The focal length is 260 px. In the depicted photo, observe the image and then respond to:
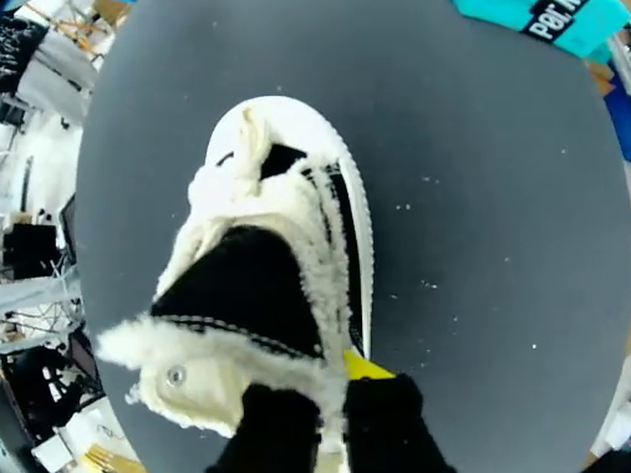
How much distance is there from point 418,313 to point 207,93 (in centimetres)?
24.9

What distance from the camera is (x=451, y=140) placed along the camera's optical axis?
0.550 feet

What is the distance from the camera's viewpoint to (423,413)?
0.160 m

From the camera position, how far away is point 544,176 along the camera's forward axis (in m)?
0.156

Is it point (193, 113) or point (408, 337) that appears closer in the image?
point (408, 337)

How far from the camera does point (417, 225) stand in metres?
0.168

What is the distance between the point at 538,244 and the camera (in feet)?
0.508

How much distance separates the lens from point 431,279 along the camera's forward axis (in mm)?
165

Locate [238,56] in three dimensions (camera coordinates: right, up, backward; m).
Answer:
(-0.074, 0.167, -0.193)

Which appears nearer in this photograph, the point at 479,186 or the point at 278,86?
the point at 479,186

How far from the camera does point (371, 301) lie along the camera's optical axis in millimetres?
170

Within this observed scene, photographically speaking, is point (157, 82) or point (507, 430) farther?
point (157, 82)

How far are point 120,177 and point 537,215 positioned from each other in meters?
0.381

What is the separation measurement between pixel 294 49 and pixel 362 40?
0.198ft

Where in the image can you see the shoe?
(276, 230)

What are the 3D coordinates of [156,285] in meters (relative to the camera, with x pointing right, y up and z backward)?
(-0.137, -0.040, -0.192)

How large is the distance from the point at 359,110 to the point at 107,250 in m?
0.265

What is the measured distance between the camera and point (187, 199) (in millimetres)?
191
